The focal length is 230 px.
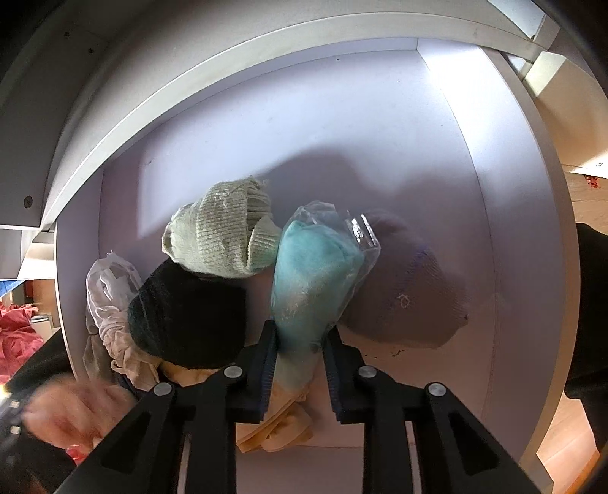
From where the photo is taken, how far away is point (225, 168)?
7.22 inches

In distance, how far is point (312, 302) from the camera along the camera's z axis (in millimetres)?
98

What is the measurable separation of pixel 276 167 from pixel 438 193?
0.390 feet

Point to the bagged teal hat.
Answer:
(315, 274)

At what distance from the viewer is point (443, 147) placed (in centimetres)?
12.9

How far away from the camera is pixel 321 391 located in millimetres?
153

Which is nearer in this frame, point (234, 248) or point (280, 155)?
point (234, 248)

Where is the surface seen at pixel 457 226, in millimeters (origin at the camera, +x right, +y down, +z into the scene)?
(103, -23, 129)

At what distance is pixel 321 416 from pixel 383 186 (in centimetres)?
17.6

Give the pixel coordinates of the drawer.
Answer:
(524,266)

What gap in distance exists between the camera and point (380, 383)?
7.3cm

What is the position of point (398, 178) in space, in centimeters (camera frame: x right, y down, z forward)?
(6.6, -5.5, 14.1)

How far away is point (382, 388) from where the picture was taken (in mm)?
70

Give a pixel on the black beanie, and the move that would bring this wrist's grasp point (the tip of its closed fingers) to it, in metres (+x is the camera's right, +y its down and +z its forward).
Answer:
[190,312], offset (-0.073, -0.003, 0.010)

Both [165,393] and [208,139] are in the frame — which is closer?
[165,393]

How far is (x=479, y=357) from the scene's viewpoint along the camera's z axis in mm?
121

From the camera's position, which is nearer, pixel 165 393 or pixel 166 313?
pixel 165 393

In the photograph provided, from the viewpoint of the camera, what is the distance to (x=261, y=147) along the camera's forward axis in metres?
0.175

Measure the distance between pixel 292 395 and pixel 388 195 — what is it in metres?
0.146
